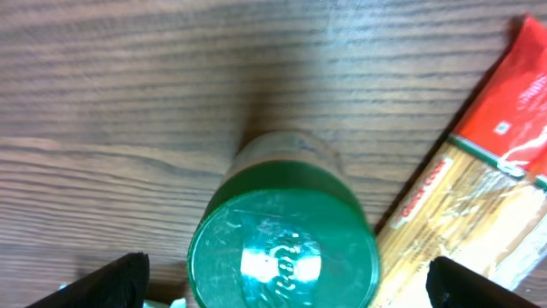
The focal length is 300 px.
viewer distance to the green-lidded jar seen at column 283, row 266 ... 9.5 centimeters
